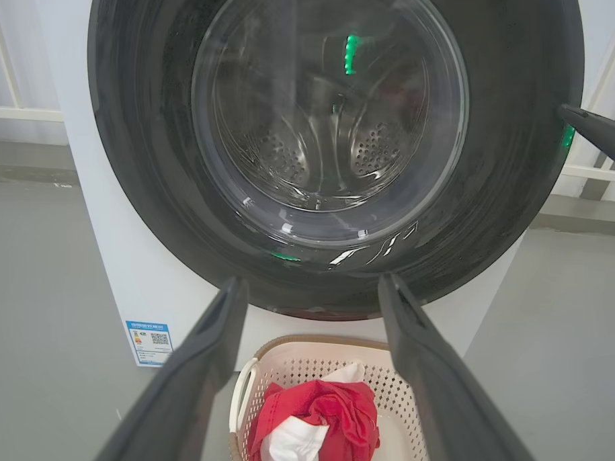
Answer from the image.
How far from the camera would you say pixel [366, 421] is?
15.2 inches
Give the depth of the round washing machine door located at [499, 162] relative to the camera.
13.5 inches
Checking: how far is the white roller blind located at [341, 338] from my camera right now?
Not in frame
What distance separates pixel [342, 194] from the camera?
17.4 inches
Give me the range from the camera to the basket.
21.2 inches
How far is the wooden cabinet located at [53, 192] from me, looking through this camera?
No wooden cabinet visible
